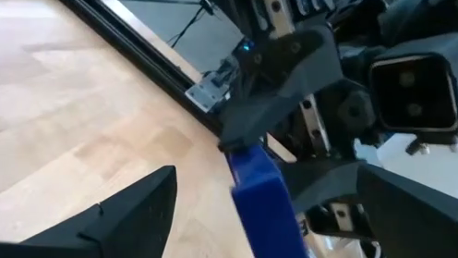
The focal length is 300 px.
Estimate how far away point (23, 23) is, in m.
0.381
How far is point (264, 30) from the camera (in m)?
0.194
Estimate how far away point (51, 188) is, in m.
0.253
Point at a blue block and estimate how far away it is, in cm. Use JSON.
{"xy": [259, 191], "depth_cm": 9.1}
